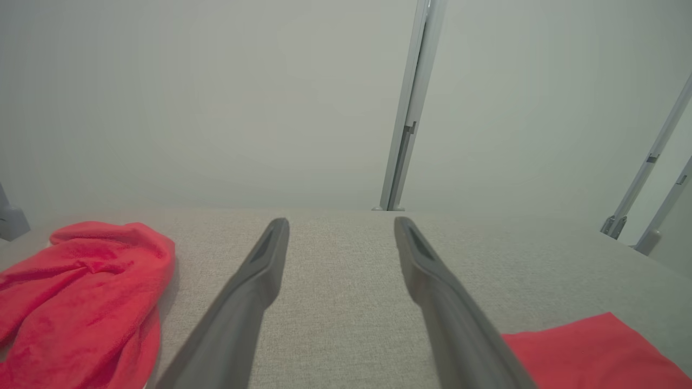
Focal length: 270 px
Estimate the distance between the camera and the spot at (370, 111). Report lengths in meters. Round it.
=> 0.69
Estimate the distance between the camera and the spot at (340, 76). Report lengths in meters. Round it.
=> 0.64
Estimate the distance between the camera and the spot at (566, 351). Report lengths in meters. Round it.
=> 0.22
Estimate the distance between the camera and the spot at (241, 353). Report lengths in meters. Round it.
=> 0.06
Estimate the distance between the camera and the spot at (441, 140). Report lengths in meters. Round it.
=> 0.77
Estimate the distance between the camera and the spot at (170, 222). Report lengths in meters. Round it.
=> 0.39
